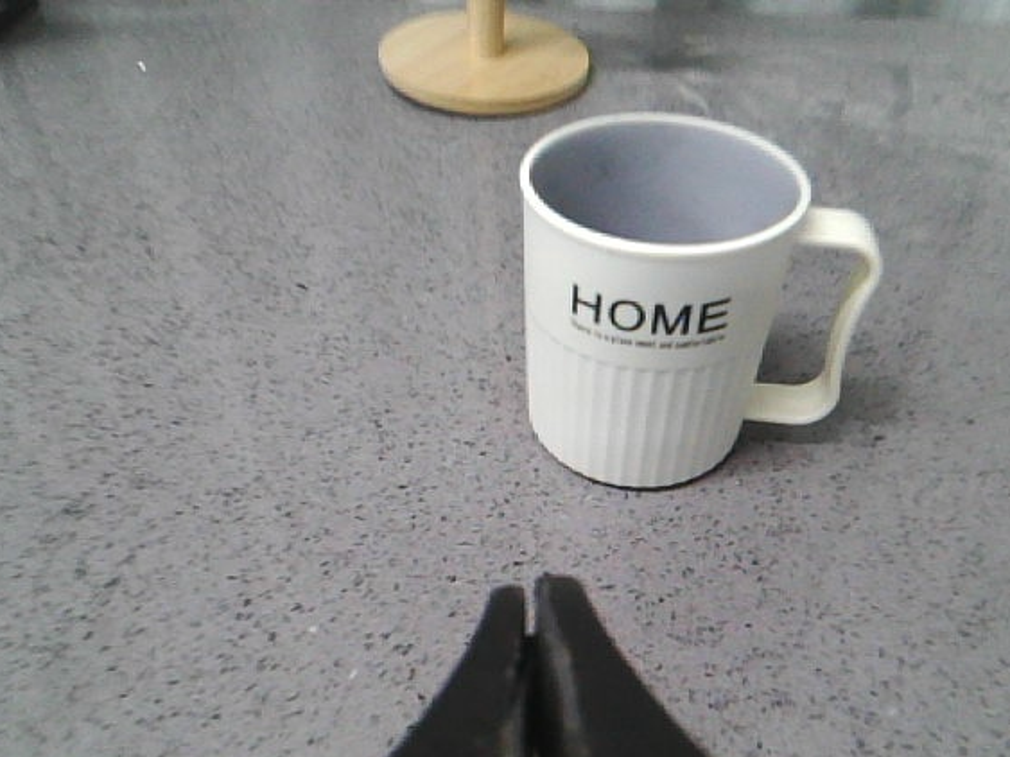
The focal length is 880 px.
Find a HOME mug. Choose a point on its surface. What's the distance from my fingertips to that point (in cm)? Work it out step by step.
Where the fingertips would meet: at (546, 650), depth ≈ 11.7 cm
HOME mug: at (664, 219), depth ≈ 29.2 cm
Forward = object depth − fingertip depth = 29.2 − 11.7 = 17.5 cm
Right of the fingertips ≈ 4.0 cm
Down from the fingertips ≈ -9.6 cm
Distance = √(forward² + right² + down²) = √(17.5² + 4.0² + (-9.6)²) = 20.4 cm
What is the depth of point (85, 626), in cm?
24.4
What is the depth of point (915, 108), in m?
0.509
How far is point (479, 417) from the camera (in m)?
0.310
